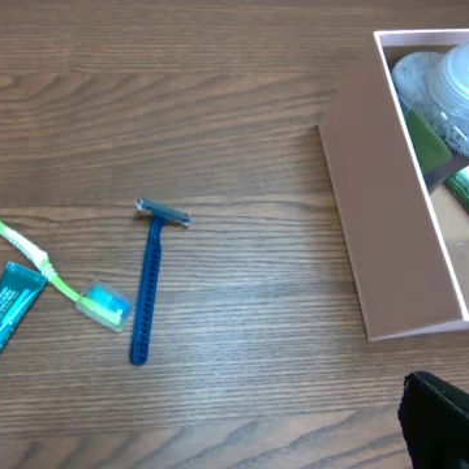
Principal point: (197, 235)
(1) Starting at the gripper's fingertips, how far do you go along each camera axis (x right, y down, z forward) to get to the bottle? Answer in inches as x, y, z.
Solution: (5.6, -4.6, 5.3)
